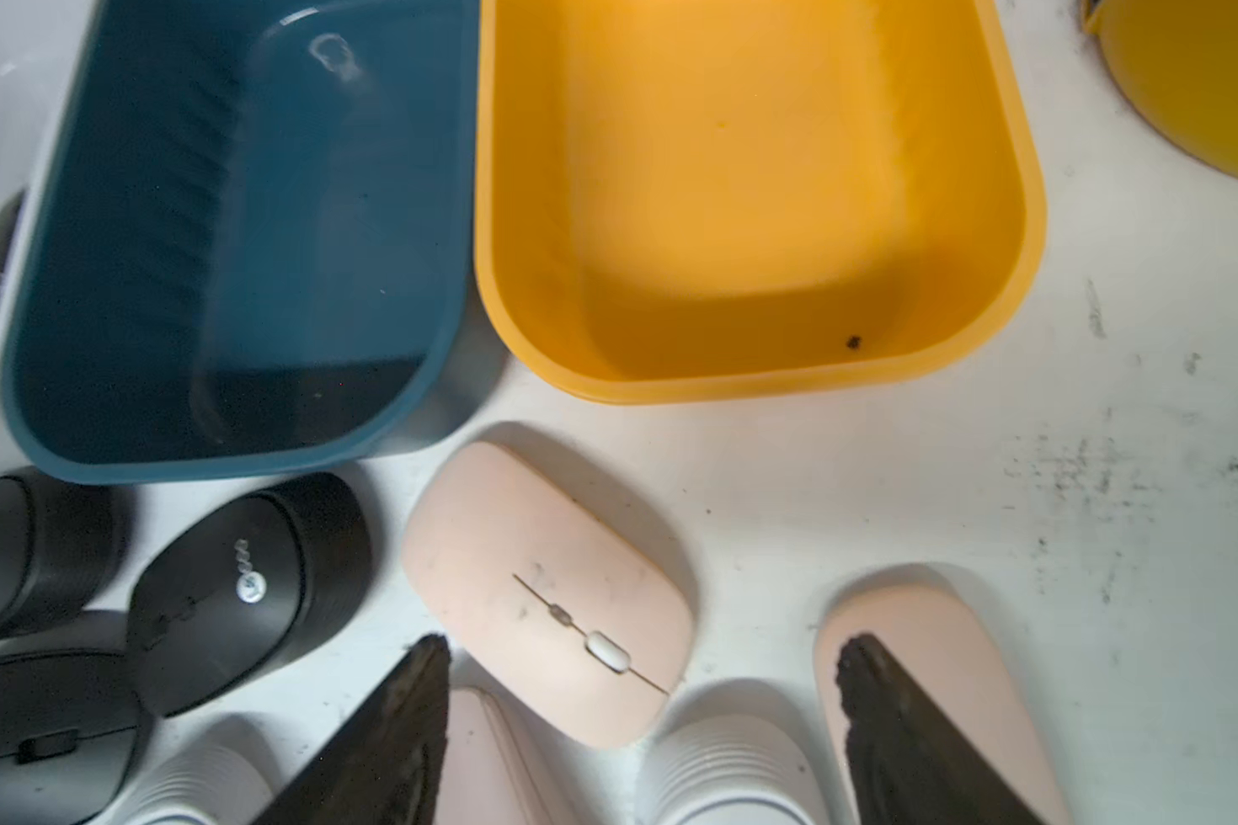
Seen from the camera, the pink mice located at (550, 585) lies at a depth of 18 centimeters.
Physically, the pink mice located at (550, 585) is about 11 centimeters in length.
